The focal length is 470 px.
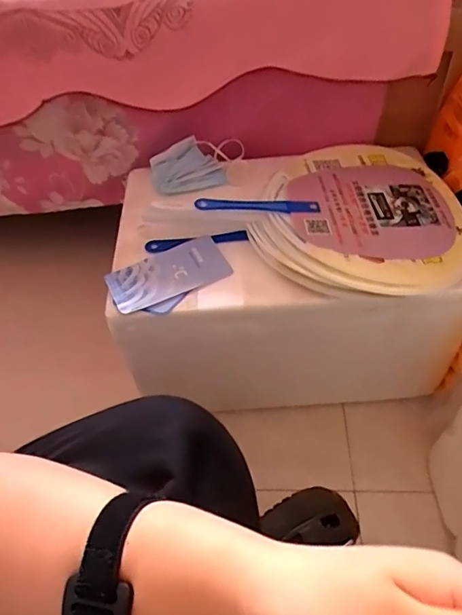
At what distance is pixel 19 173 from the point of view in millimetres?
658

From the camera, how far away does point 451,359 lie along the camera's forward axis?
53.0 cm

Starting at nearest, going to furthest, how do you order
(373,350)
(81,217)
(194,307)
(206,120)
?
1. (194,307)
2. (373,350)
3. (206,120)
4. (81,217)

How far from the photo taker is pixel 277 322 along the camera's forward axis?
0.480 metres

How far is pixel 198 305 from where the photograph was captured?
1.470 feet

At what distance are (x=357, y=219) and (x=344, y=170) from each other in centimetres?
9.8

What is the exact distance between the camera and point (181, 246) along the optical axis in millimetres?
506

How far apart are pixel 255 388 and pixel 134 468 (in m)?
0.287

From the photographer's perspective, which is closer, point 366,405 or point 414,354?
point 414,354

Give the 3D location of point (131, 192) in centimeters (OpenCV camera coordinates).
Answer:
(-12.4, -14.4, 59.1)

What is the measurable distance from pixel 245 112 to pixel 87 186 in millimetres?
249

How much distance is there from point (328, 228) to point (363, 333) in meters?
0.119

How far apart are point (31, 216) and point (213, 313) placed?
42.5 centimetres

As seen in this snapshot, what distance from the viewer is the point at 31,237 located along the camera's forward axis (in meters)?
0.788

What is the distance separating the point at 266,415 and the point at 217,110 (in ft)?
1.252

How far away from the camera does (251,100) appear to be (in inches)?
22.07

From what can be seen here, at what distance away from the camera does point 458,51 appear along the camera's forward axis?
0.502 metres

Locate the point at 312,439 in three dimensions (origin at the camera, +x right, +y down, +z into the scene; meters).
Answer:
(0.101, 0.165, 0.591)

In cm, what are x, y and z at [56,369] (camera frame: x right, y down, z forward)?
(-38.5, 13.7, 104.0)

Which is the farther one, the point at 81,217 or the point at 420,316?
the point at 81,217

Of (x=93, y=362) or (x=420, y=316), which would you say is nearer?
(x=420, y=316)

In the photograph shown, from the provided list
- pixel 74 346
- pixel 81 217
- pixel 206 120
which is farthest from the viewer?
pixel 74 346

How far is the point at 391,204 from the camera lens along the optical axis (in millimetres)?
500
